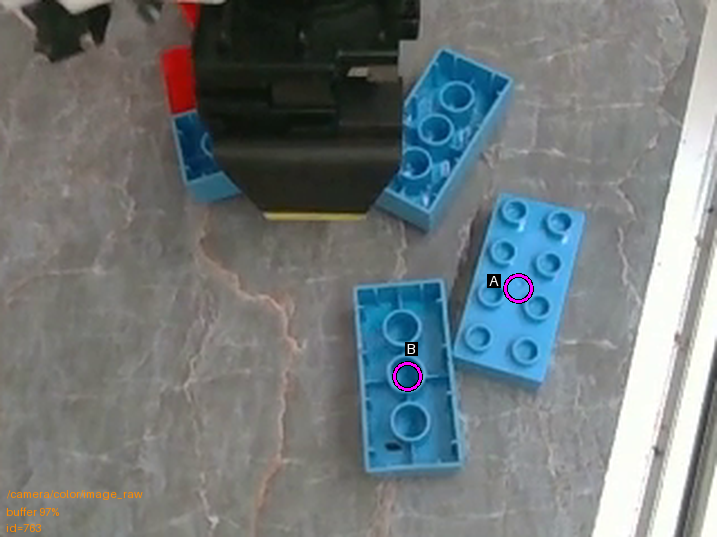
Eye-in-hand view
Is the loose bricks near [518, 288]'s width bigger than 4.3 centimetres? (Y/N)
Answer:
N.
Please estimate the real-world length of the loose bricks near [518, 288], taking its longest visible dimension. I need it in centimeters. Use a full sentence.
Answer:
The maximum extent of the loose bricks near [518, 288] is roughly 6.4 centimetres.
